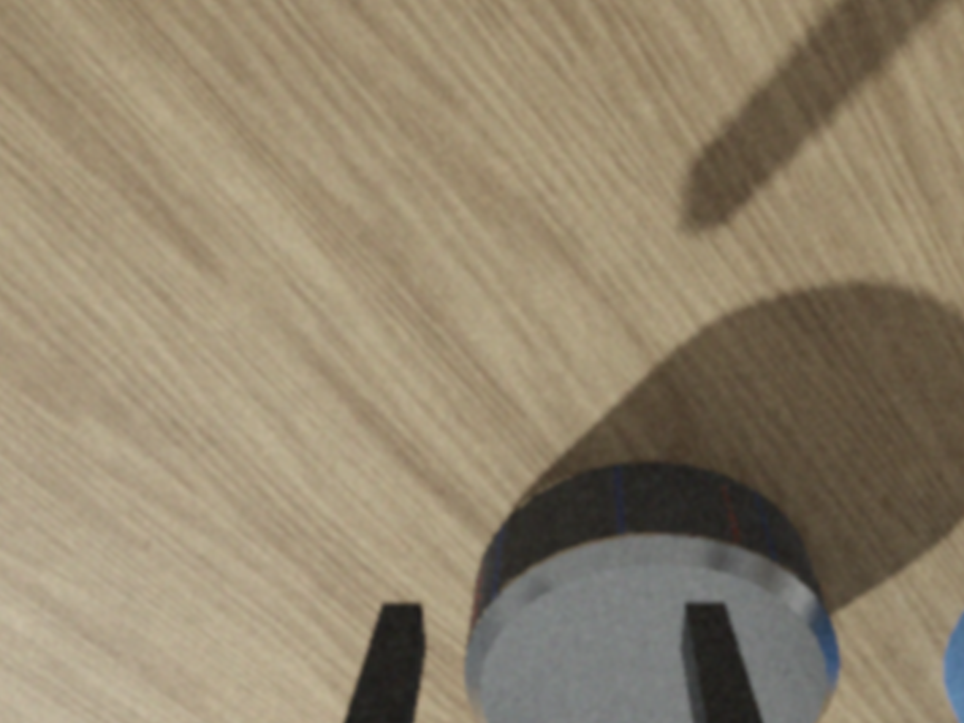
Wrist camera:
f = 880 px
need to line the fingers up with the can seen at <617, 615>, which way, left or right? In the photo, the can seen at <617, 615> is found to the right of the gripper.
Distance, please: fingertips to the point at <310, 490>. The point at <310, 490> sits 7.7 cm from the gripper's fingertips.
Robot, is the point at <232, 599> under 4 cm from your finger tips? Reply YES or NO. NO.
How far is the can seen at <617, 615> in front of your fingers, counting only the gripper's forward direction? Ignoring sideways offset, the can seen at <617, 615> is ahead of the fingertips along the gripper's pointing direction by 1.4 cm.
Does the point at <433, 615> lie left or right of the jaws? Relative to my fingers, the point at <433, 615> is on my left.
